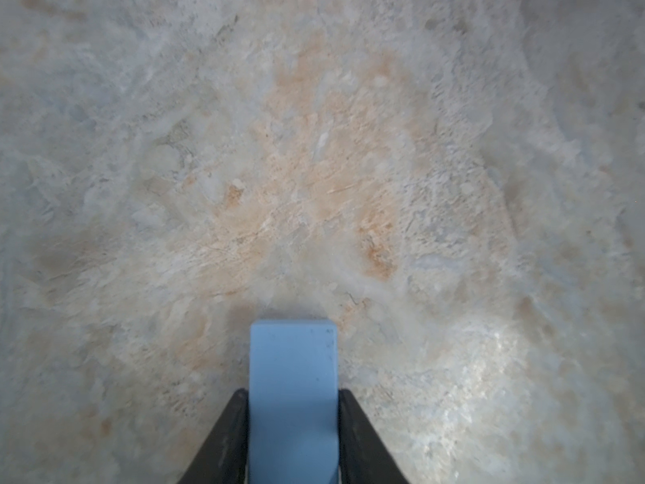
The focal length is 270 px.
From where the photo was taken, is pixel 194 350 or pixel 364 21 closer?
pixel 194 350

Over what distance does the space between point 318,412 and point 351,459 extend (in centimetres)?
1.6

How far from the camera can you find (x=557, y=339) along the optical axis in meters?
0.114

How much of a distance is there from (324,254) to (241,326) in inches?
1.62

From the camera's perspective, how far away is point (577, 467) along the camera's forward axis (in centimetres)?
10.8

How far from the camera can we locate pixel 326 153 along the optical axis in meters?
0.113

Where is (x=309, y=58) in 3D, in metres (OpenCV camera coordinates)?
(-0.006, -0.074, 0.118)

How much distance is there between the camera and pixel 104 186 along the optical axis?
10.1 centimetres

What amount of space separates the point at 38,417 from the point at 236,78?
14.4cm

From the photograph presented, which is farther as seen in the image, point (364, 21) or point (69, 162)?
point (364, 21)

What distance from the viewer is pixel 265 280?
4.08 inches

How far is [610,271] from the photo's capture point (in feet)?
0.394

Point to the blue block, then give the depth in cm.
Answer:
[292,385], 8.4 cm

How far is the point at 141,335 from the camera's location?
0.313 ft

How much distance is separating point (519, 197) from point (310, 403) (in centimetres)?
11.2

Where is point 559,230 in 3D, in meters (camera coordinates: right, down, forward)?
(0.095, -0.004, 0.120)

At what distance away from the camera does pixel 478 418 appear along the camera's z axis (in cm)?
10.6
